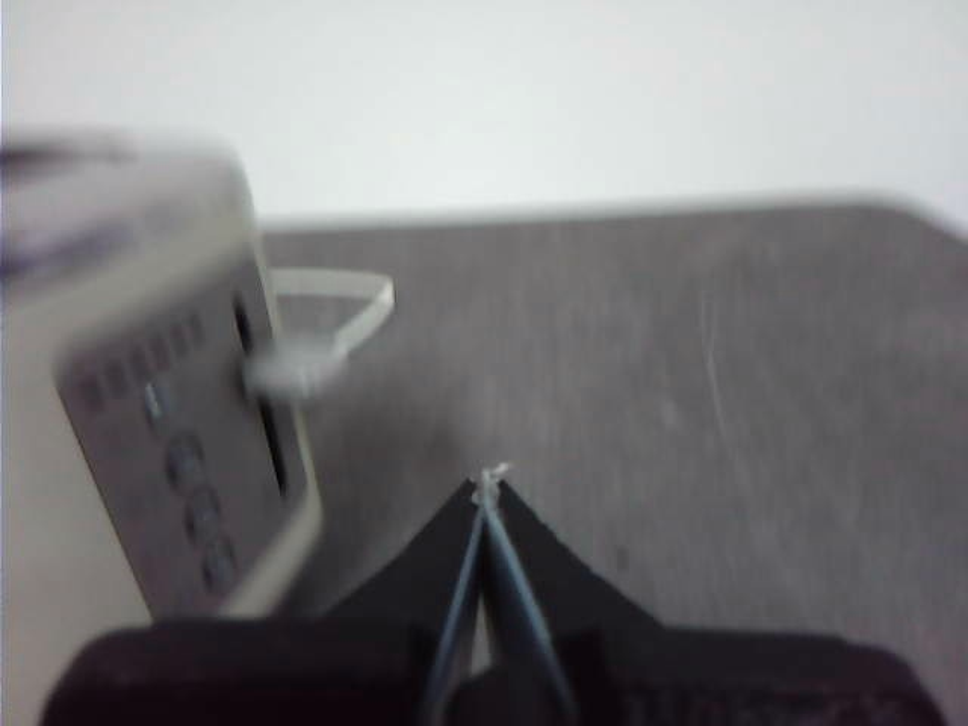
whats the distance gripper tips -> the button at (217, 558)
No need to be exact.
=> 5 inches.
